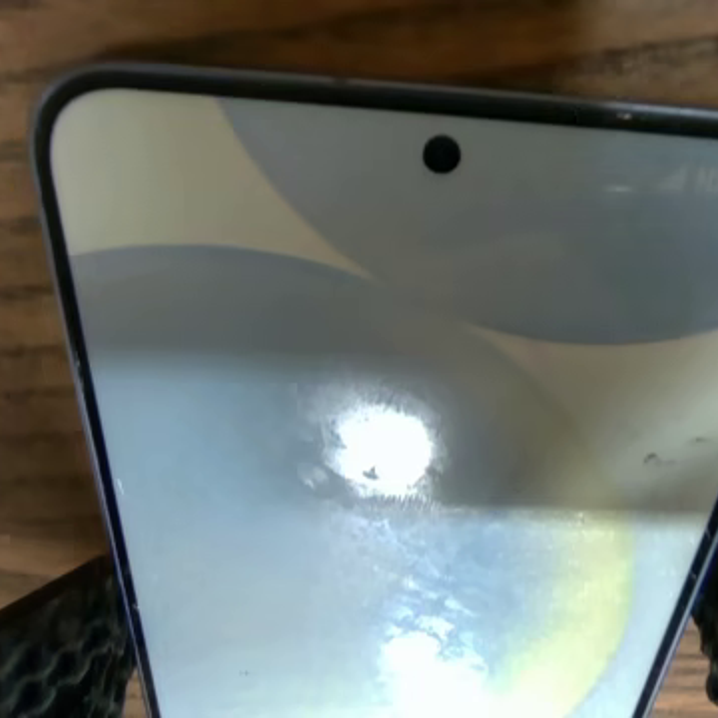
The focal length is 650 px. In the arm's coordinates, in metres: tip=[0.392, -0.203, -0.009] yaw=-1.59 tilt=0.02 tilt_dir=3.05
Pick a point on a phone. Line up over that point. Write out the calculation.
Phone: at (435, 300)
Spot straight below the gripper: (419, 590)
Error right in the picture ≈ 0.001 m
Error up in the picture ≈ 0.048 m
Picture right, in the arm's axes = (cos(yaw), sin(yaw)) = (cos(-1.59), sin(-1.59)) = (-0.019, -1.000)
Picture up, in the arm's axes = (-sin(yaw), cos(yaw)) = (1.000, -0.019)
Move = error right * picture right + error up * picture up = 0.001 * (-0.019, -1.000) + 0.048 * (1.000, -0.019) = (0.048, -0.002) m
New position = tip + move = (0.392, -0.203) + (0.048, -0.002) = (0.440, -0.205) m
Distance to move = sqrt(0.048^2 + (-0.002)^2) = 0.048 m
Lined up to begin with (within 0.02 m)? 0.048 >= 0.02, so no
